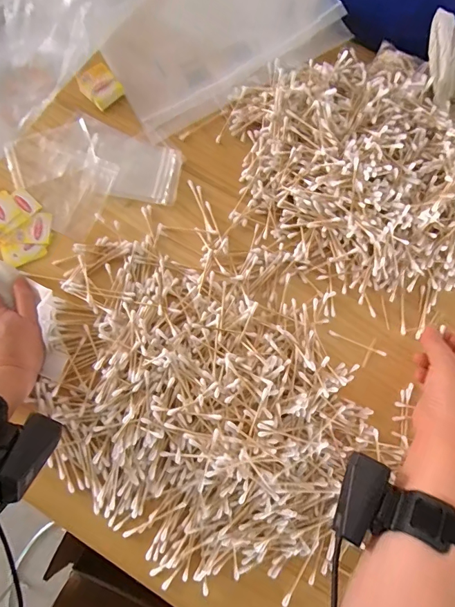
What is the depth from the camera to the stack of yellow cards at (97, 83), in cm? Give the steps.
Opposite edges: (85, 68), (113, 104)
Physical size across the line of sight ~ 5.8 cm
Size in the image = sqrt((113 - 85)**2 + (104 - 68)**2) = 46 px
Focal length ~ 390 px
Distance from the camera = focal length * physical size / size in the image = 390 * 5.8 / 46 = 49.2 cm
